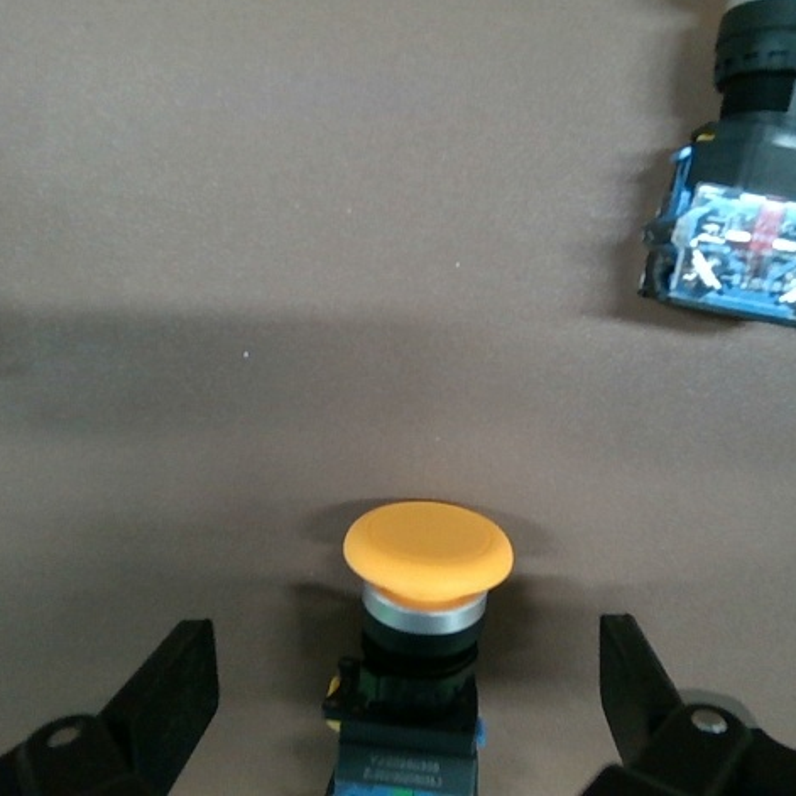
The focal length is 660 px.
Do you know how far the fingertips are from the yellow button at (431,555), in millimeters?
31 millimeters.

